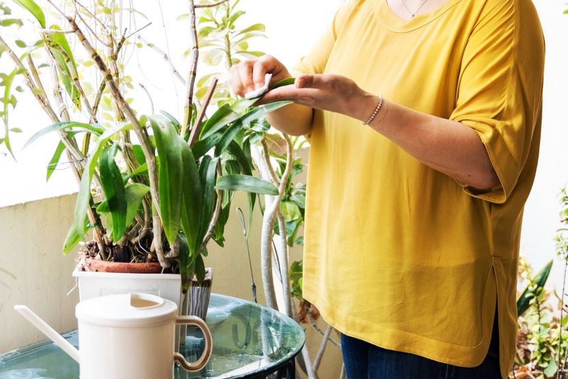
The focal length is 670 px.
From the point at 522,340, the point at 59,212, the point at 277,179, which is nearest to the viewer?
the point at 59,212

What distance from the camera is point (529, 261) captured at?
2.48 m

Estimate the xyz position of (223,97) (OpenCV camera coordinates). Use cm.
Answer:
(-16, -24, 175)

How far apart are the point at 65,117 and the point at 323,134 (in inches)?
17.5

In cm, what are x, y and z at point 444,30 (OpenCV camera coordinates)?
(24, -24, 101)

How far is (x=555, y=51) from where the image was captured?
7.56 feet

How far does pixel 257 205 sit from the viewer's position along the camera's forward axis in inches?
84.5

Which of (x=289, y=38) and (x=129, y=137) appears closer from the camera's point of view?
(x=129, y=137)

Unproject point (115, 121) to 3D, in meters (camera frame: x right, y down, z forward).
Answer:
(-0.34, -0.14, 1.35)

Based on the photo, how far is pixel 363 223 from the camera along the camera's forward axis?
3.50 feet

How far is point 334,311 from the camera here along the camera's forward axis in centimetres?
112

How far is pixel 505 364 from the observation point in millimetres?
1057

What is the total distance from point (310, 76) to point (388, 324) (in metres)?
0.41

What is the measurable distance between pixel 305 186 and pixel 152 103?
833 mm

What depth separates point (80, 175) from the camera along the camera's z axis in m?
1.13

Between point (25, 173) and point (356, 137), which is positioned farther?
point (25, 173)

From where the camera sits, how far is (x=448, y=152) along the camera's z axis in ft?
3.02

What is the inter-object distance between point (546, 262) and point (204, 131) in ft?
5.82

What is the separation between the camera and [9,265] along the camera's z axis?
1333mm

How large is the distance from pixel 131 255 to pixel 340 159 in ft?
1.25

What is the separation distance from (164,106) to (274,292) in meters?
0.69

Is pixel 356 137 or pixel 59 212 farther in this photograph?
pixel 59 212

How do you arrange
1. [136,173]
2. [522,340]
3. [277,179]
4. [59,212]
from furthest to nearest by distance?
[522,340] > [277,179] > [59,212] > [136,173]
